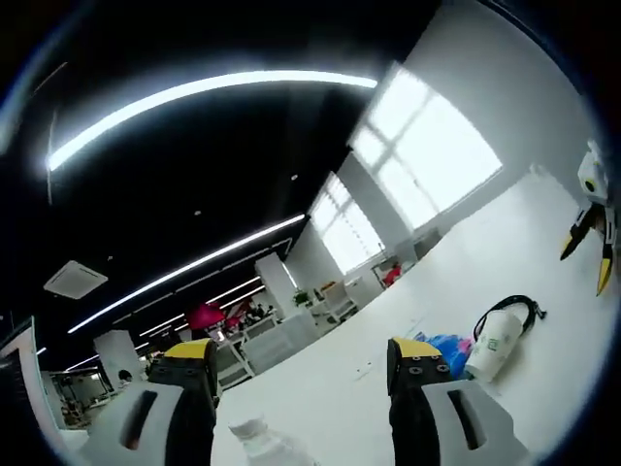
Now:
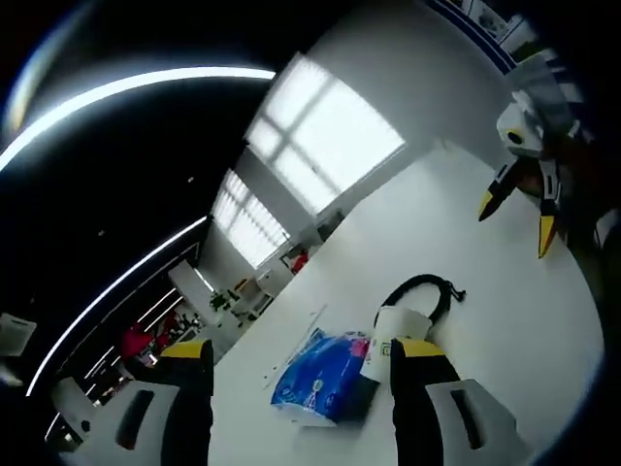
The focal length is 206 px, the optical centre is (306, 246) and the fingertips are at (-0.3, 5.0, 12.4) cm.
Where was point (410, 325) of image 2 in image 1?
[511, 327]
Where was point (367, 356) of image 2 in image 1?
[474, 350]
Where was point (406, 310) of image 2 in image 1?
[511, 315]
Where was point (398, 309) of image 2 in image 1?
[505, 312]
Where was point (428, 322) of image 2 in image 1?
[521, 330]
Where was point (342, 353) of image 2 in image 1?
[451, 349]
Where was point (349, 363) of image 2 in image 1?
[456, 358]
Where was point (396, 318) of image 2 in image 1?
[503, 320]
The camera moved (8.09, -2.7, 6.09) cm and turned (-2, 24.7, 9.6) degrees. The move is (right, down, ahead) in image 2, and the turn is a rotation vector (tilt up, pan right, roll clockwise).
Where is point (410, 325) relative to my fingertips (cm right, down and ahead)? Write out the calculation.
Match in image 1: (511, 327)
Lens distortion: too large to triangulate
Depth: about 19.6 cm
Right of the camera: about 11.6 cm
Down from the camera: about 8.8 cm
From the fingertips = (right, down, depth) - fingertips = (11.6, 8.8, 19.6) - (-0.3, 5.0, 12.4) = (11.9, 3.8, 7.2) cm
Between the fingers? no
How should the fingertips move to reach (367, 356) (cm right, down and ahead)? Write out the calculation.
Match in image 1: (474, 350)
Lens distortion: too large to triangulate
Depth: about 20.4 cm
Right of the camera: about 6.9 cm
Down from the camera: about 12.5 cm
From the fingertips = (right, down, depth) - fingertips = (6.9, 12.5, 20.4) - (-0.3, 5.0, 12.4) = (7.2, 7.5, 8.0) cm
Between the fingers? no
